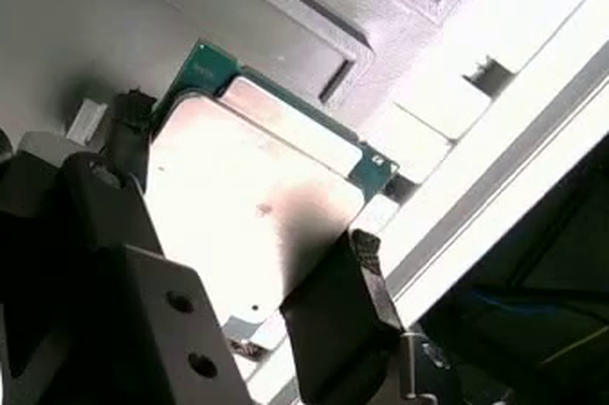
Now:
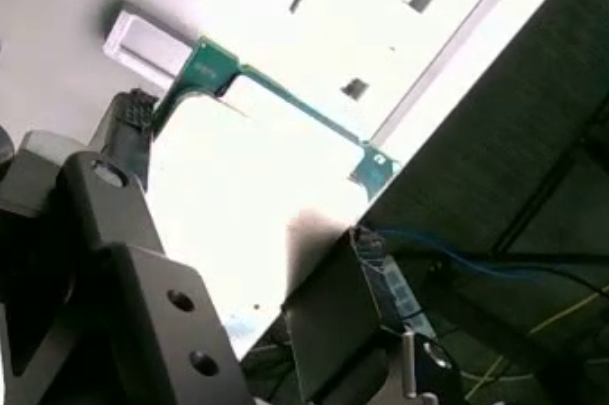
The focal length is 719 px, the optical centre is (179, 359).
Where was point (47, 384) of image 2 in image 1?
on the gripper
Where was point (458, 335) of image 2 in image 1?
[466, 368]
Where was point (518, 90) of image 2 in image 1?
hidden
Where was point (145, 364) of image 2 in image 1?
on the gripper
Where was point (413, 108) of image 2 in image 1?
[479, 220]
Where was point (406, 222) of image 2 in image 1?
hidden
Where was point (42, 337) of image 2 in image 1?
on the gripper
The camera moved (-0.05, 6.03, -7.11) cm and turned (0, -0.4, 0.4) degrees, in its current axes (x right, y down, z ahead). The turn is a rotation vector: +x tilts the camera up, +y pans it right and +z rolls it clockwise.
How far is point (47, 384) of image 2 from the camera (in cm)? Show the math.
Same point in image 1: it moves with the camera, so can't triangulate
Estimated depth ~ 10.3 cm
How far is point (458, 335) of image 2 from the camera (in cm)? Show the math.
Same point in image 1: (466, 368)
Lens distortion: small
Without the rotation = (466, 368) rotated by (0, 0.4, -0.4) degrees = (472, 366)
Parallax in y = 366 - 335 = 31 px
Pixels from centre = 366 - 359 = 7 px
Depth = (focal length * move down - pixels from centre * move ahead) / parallax = (719 * 6.03 - 7 * (-7.11)) / 31 = (4335.57 - (-49.77)) / 31 = 4385.34 / 31 = 141.5 cm
